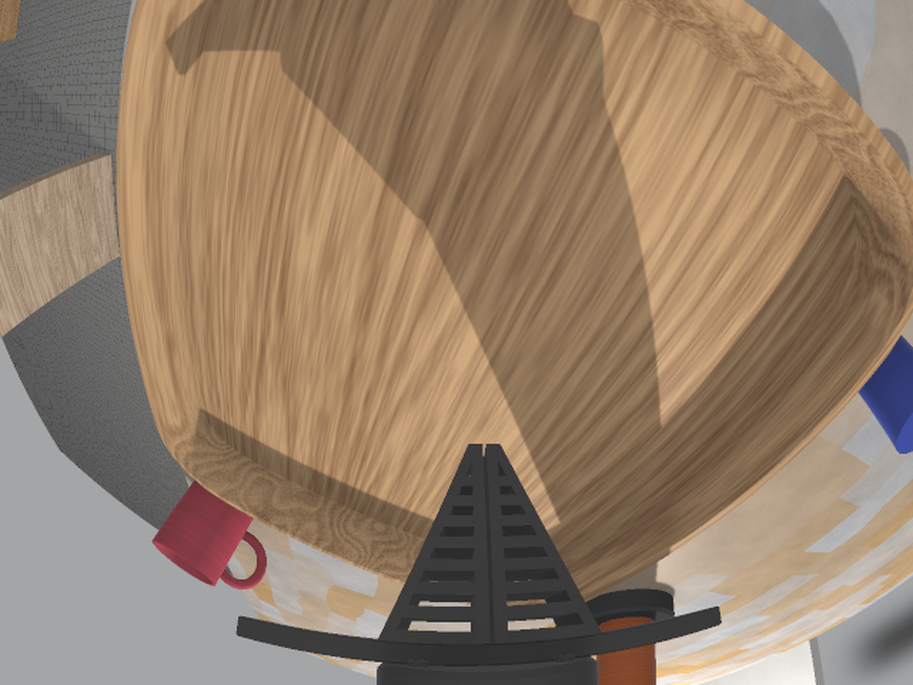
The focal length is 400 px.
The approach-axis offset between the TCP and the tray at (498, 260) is 58 millimetres.
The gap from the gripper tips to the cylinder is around 164 millimetres.
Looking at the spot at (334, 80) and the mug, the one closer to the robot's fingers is the spot at (334, 80).
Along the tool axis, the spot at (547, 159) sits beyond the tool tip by 65 millimetres.
